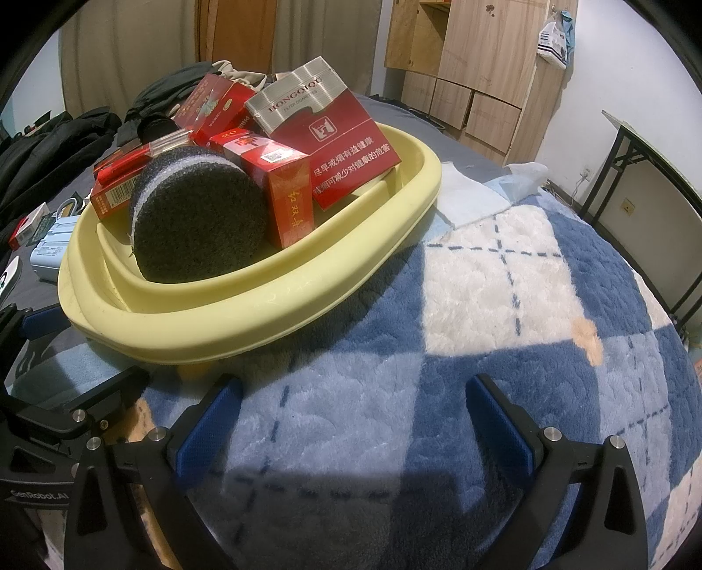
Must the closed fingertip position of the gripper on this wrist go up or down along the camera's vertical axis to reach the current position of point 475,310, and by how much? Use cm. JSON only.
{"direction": "up", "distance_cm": 3.7}

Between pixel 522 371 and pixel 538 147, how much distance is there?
203.6 cm

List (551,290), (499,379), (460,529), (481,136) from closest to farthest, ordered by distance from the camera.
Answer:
(460,529) < (499,379) < (551,290) < (481,136)

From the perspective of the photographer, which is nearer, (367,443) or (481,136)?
(367,443)

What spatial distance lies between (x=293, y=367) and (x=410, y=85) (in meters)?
2.335

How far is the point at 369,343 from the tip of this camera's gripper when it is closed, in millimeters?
22

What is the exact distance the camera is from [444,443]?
0.099 m

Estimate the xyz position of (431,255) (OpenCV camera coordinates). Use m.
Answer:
(0.047, -0.033, 0.162)

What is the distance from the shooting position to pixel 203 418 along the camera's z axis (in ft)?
0.265

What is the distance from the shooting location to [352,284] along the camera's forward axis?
113 millimetres

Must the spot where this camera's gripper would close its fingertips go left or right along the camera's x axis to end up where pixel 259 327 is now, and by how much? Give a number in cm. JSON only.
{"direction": "left", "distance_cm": 3.3}

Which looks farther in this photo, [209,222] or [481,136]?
[481,136]

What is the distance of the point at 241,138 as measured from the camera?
145 millimetres

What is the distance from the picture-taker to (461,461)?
0.095 meters

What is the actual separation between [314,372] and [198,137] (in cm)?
19.8

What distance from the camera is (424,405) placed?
0.360ft

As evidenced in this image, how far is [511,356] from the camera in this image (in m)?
0.123

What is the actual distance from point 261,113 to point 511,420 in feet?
0.705

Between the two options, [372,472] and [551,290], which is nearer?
[372,472]

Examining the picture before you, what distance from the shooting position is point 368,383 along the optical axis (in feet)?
0.382

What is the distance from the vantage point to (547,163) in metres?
1.369

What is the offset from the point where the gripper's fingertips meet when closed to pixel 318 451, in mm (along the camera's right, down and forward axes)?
(-15, 19, -30)

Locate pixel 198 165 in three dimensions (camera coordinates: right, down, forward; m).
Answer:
(-0.077, -0.072, 0.110)

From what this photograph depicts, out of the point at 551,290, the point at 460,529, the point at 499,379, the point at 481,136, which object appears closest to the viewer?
the point at 460,529

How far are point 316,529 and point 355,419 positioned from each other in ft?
0.159

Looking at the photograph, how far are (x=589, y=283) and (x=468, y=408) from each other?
0.143 metres

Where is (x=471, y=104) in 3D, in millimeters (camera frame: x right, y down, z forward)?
(753, -1313, 1299)
